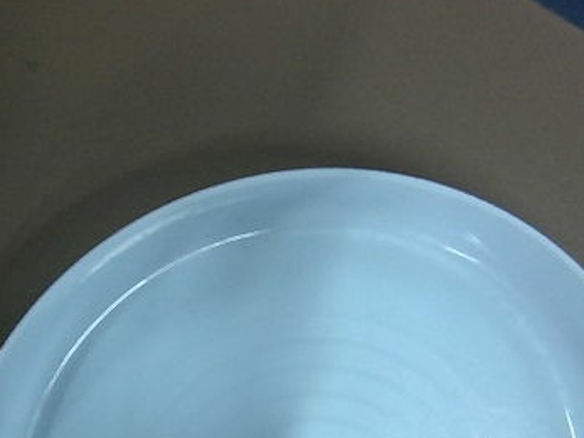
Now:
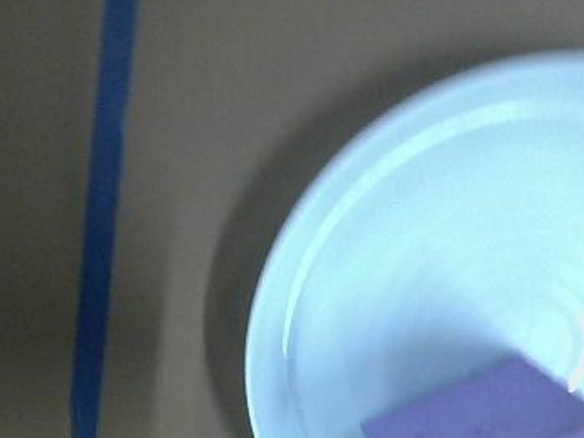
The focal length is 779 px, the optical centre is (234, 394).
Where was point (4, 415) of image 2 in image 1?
out of view
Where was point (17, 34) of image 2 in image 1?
out of view
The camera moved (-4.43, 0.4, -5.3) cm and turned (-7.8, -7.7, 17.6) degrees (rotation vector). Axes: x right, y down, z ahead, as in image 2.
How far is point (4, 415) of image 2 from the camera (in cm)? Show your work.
Match in image 1: out of view, so can't triangulate
Depth ≈ 26.8 cm
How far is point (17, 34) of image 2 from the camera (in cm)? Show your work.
Match in image 1: out of view, so can't triangulate
Depth ≈ 23.0 cm
